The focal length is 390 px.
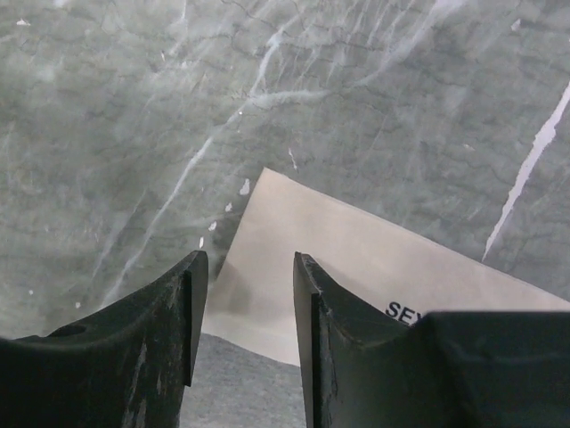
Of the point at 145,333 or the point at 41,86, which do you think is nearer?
the point at 145,333

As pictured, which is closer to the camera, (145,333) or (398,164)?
(145,333)

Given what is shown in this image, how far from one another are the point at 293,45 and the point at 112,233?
10.8 centimetres

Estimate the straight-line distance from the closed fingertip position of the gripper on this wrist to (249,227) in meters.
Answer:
0.018

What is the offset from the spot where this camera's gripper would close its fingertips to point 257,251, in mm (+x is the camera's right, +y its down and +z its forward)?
(2, -2, 15)

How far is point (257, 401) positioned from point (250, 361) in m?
0.022

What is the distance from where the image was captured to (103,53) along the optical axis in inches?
5.79

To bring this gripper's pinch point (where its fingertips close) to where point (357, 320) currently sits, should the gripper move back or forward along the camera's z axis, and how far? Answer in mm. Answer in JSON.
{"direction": "back", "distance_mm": 68}

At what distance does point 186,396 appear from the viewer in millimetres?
182

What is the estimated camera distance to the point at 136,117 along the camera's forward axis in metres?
0.152

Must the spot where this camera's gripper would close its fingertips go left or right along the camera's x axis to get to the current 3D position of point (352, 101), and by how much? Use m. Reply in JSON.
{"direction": "right", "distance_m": 0.039}

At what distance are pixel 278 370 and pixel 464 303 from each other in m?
0.086

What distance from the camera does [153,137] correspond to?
154 mm

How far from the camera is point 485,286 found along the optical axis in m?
0.164

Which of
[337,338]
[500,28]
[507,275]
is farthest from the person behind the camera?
[507,275]

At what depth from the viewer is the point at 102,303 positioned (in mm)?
172

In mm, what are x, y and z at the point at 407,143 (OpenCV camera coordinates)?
(47, -27, 152)

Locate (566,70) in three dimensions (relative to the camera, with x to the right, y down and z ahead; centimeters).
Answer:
(10.2, -5.2, 14.4)

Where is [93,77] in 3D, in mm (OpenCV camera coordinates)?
(-76, -55, 149)

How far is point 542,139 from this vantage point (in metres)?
0.150

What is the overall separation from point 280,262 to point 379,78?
3.25 inches

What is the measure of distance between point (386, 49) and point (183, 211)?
0.102 m

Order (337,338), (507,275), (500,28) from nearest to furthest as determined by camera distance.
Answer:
(337,338) → (500,28) → (507,275)

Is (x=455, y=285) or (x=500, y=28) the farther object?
(x=455, y=285)

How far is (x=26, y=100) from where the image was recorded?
0.499 ft

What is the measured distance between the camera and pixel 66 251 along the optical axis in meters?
0.167

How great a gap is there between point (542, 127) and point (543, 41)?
1.21 inches
